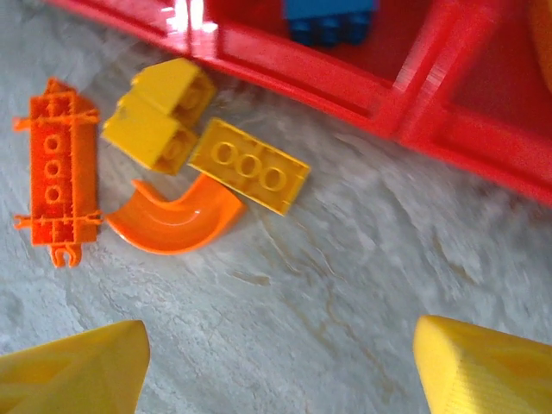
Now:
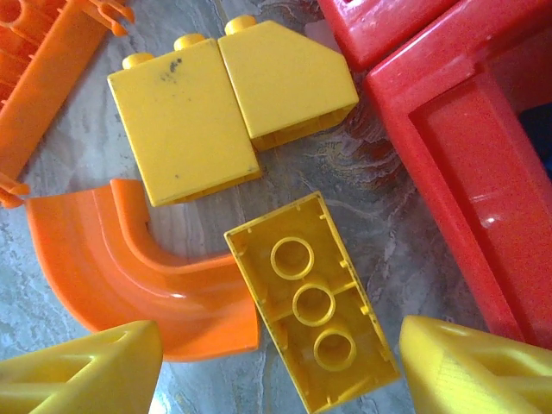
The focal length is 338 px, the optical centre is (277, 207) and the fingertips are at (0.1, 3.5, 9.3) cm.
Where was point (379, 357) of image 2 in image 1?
[295, 166]
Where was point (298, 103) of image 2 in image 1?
[177, 87]
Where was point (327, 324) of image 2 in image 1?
[262, 170]
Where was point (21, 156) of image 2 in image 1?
[91, 204]
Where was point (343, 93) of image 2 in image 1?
[191, 69]
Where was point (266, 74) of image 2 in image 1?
[157, 87]
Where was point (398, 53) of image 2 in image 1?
[194, 39]
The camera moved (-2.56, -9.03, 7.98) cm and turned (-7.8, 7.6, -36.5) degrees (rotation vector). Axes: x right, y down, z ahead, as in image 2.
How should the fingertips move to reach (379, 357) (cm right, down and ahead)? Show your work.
In image 1: (295, 166)
Lens distortion: small
Without the rotation = (295, 166) rotated by (7.8, -7.6, 36.5) degrees = (289, 127)
Parallax in y = 127 − 357 = -230 px
Pixels from centre = 127 − 207 = -80 px
Depth = (focal length × move down − pixels from centre × move ahead) ÷ parallax = (338 × (-9.03) − (-80) × 7.98) ÷ (-230) = (-3052.14 − (-638.4)) ÷ (-230) = -2413.74 ÷ (-230) = 10.5 cm
Right of the camera = (x − centre x) × depth ÷ focal length = (379 − 277) × 10.5 ÷ 338 = 3.2 cm
Down from the camera = (y − centre y) × depth ÷ focal length = (357 − 207) × 10.5 ÷ 338 = 4.7 cm
From the fingertips = (right, down, depth) − fingertips = (3.2, 4.7, 10.5) − (0.1, 3.5, 9.3) = (3.1, 1.2, 1.2) cm
Between the fingers? maybe
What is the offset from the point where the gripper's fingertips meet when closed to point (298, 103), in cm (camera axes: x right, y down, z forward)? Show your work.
In image 1: (177, 87)
Lens distortion: small
Without the rotation = (177, 87) rotated by (7.8, -7.6, 36.5) degrees = (238, -26)
Parallax in y = -26 − 103 = -129 px
Pixels from centre = -26 − 207 = -233 px
Depth = (focal length × move down − pixels from centre × move ahead) ÷ parallax = (338 × (-9.03) − (-233) × 7.98) ÷ (-129) = (-3052.14 − (-1859.34)) ÷ (-129) = -1192.8 ÷ (-129) = 9.2 cm
Right of the camera = (x − centre x) × depth ÷ focal length = (298 − 277) × 9.2 ÷ 338 = 0.6 cm
Down from the camera = (y − centre y) × depth ÷ focal length = (103 − 207) × 9.2 ÷ 338 = -2.8 cm
From the fingertips = (right, down, depth) − fingertips = (0.6, -2.8, 9.2) − (0.1, 3.5, 9.3) = (0.5, -6.3, -0.1) cm
Between the fingers? no
